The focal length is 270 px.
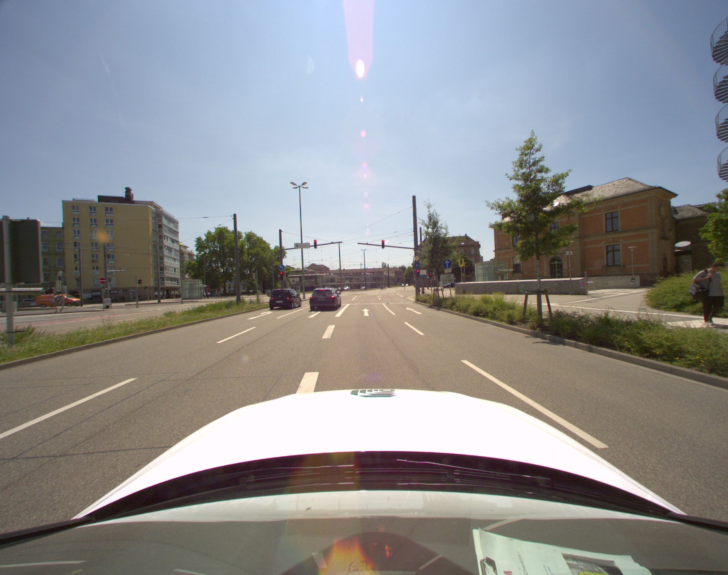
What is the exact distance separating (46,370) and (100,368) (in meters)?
0.92

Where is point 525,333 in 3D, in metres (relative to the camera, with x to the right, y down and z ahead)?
(4.75, 1.43, 8.28)

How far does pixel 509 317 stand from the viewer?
9794mm

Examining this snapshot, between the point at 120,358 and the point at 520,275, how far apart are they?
159 ft

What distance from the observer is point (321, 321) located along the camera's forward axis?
1230cm

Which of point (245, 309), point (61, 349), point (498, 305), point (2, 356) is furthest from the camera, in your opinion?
point (245, 309)

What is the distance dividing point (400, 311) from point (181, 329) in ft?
35.9

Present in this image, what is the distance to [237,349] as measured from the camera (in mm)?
6791

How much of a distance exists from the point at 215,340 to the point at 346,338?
3852mm

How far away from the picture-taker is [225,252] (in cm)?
7541

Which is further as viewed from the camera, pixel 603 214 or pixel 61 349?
pixel 603 214

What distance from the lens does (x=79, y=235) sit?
61420 mm

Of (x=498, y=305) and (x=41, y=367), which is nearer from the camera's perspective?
(x=41, y=367)

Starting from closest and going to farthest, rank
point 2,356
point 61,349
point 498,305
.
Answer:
point 2,356 < point 61,349 < point 498,305

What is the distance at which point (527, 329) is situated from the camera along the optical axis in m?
8.28

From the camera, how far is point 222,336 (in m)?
8.67

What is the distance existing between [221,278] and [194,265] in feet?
25.5

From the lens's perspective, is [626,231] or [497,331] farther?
[626,231]

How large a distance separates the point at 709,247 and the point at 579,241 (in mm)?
27198

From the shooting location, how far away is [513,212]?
9.02 m

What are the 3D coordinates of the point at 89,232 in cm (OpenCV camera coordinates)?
(-6366, -1213, 6207)

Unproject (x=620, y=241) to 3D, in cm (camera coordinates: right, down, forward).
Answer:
(3068, -541, 3328)

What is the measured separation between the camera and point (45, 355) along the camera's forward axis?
19.8 feet
